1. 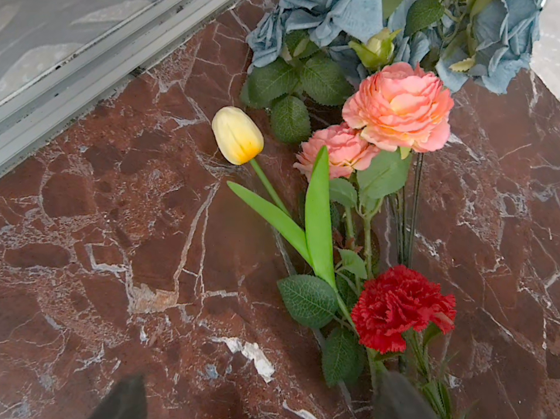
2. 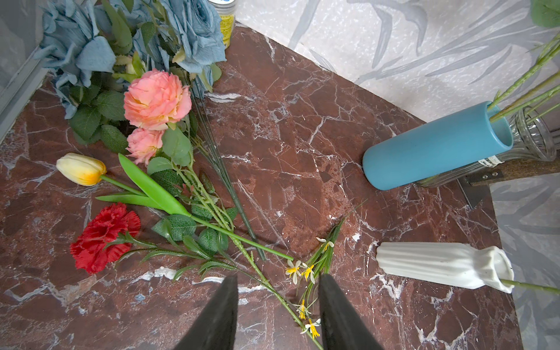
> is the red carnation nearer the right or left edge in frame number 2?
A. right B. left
B. left
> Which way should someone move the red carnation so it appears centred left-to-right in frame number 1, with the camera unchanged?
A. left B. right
A. left
